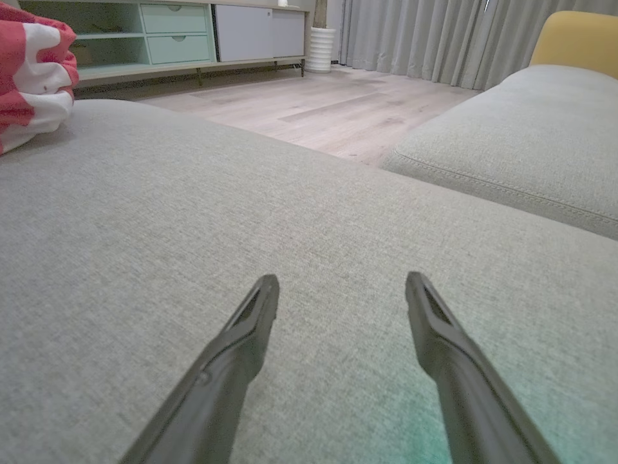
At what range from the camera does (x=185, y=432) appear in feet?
0.200

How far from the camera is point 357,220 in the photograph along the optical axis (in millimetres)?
190

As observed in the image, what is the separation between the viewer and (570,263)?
16.5 cm

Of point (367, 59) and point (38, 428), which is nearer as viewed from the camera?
point (38, 428)

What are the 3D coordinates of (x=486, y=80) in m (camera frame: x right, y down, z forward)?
(1.665, -1.417, 2.918)

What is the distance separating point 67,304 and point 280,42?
2831 millimetres

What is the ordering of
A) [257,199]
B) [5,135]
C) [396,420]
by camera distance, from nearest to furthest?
[396,420]
[257,199]
[5,135]

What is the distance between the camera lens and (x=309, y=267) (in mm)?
151

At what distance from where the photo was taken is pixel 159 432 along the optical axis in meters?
0.061

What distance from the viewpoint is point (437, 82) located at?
3.163 meters

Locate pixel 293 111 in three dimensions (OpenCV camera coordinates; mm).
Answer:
(-87, -694, 1915)

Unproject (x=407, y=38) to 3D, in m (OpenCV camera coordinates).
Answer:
(0.983, -1.925, 3.218)

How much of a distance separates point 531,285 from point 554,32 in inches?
103.66

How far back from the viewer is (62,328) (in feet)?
0.397

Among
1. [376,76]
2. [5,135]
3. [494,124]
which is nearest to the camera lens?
[5,135]

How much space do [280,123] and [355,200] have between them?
1595 millimetres

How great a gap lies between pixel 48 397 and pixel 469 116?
62.4cm

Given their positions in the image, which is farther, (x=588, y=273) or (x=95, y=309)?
(x=588, y=273)

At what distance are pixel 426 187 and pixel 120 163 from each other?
23.8 cm

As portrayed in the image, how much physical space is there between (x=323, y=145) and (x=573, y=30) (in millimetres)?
1819

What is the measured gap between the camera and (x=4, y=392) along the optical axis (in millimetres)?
101

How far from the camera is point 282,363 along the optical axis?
0.107 metres

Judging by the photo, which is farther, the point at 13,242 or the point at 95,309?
the point at 13,242
